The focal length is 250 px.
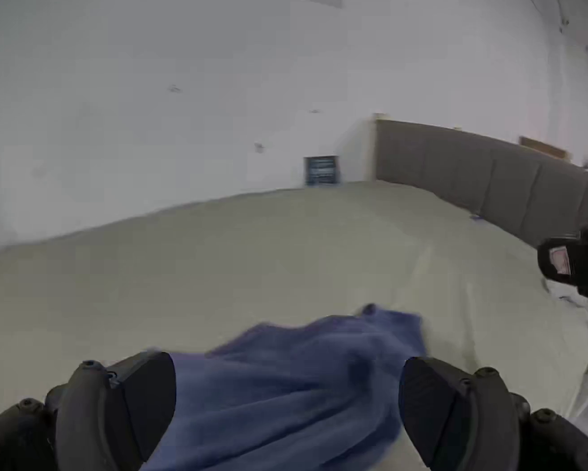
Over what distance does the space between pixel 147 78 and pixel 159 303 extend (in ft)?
2.848

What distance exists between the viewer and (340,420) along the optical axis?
0.234 metres

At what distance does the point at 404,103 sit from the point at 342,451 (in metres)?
1.548

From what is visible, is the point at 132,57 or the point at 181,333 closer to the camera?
the point at 181,333

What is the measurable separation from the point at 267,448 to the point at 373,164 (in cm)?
128.2

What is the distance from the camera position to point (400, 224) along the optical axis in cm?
72.6

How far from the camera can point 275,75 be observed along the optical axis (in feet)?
3.147

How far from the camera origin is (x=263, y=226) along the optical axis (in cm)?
75.9

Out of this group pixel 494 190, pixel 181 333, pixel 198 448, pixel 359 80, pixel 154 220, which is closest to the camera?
pixel 198 448

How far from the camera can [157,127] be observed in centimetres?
85.4

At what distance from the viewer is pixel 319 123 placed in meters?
1.126

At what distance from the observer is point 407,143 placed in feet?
3.295

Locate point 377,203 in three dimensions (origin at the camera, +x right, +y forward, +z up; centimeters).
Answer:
(30.3, 89.3, 11.8)

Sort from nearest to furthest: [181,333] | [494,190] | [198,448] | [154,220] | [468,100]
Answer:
[198,448] → [181,333] → [494,190] → [154,220] → [468,100]

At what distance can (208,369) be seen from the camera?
29.0 centimetres

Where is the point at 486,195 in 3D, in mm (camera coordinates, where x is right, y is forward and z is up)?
(644, 689, 139)

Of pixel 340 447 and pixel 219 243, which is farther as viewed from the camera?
pixel 219 243

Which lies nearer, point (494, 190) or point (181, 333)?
point (181, 333)

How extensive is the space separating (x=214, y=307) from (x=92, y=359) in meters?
0.240

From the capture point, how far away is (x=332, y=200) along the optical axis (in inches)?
37.72

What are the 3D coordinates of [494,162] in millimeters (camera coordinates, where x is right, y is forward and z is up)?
(650, 638, 243)

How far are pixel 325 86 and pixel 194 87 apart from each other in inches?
23.15

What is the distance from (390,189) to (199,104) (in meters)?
0.869
